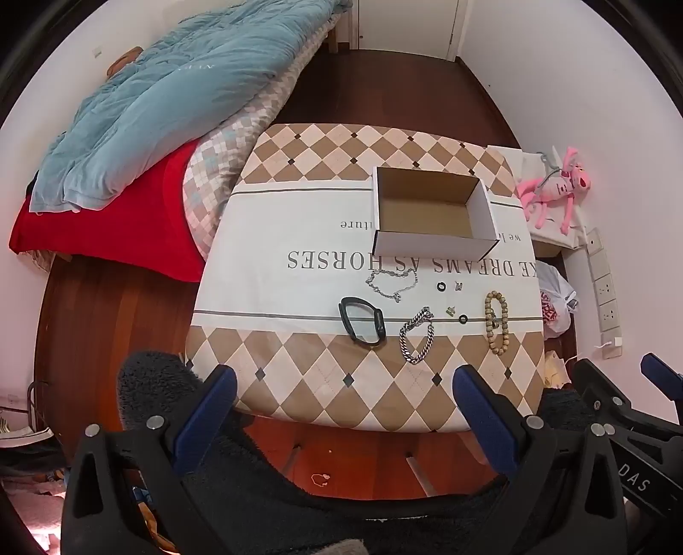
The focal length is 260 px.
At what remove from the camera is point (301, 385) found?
33.4cm

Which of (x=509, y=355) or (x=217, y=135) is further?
(x=217, y=135)

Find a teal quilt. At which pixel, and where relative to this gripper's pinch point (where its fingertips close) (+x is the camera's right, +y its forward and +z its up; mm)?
(170,98), offset (-363, 215, 436)

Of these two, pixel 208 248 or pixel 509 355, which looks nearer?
pixel 509 355

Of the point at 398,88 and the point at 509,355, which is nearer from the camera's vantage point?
the point at 509,355

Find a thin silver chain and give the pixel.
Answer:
(391, 281)

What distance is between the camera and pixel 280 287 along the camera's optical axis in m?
0.381

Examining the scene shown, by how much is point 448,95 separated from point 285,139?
1.523 meters

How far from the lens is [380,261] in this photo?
15.45 inches

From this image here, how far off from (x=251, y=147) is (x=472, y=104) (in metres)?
1.601

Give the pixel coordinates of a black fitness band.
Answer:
[363,327]

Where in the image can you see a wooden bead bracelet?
(497,322)

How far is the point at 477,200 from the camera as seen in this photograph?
378mm

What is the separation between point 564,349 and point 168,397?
3.892 feet

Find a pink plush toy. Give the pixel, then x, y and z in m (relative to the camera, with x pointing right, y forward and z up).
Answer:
(555,189), at (0.773, 0.673, 0.368)

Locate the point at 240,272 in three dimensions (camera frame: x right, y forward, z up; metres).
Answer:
(-0.163, 0.390, 0.028)

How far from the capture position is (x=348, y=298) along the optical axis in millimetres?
367

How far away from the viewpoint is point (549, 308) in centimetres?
63.0

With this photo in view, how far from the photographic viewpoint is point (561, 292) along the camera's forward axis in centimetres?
65.0

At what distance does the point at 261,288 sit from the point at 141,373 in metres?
0.220

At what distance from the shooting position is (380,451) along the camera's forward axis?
0.681m

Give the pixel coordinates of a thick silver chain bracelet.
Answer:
[416,334]

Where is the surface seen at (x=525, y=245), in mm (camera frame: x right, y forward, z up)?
(341, 401, 84)
